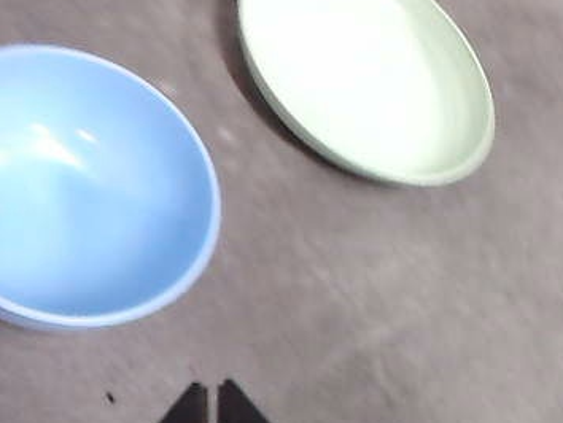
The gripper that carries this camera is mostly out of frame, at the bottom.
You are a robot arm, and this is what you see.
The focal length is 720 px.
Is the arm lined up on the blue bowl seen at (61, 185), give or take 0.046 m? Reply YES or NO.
NO.

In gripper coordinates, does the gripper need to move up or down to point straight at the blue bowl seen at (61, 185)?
down

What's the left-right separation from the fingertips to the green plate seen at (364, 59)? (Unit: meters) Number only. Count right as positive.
+0.107

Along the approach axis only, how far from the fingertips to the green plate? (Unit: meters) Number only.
0.422

